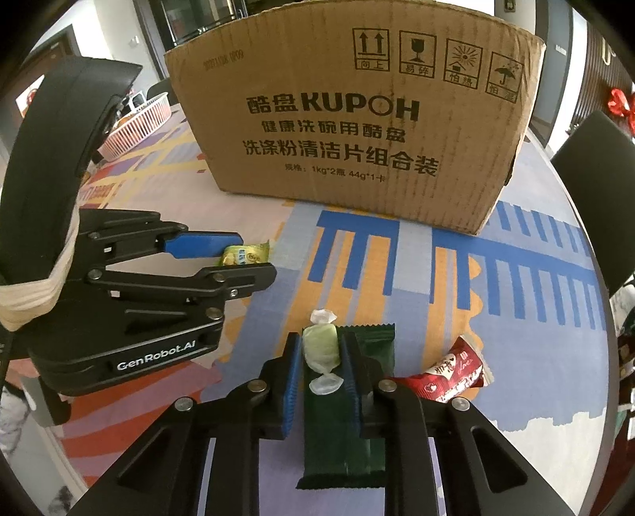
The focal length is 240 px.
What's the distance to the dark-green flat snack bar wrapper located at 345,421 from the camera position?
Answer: Around 102 millimeters.
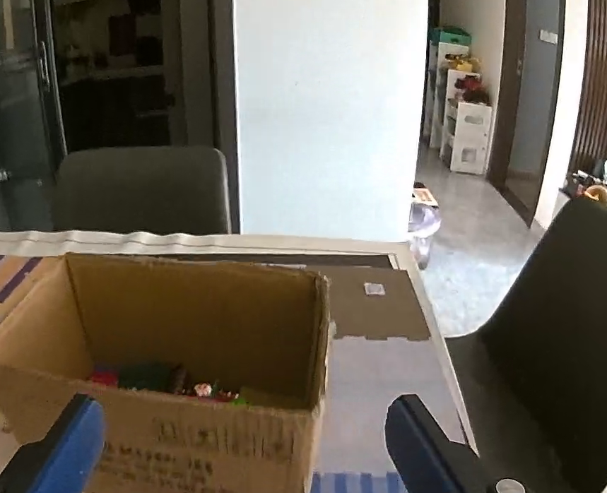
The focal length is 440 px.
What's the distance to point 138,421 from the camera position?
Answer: Around 223 millimeters.
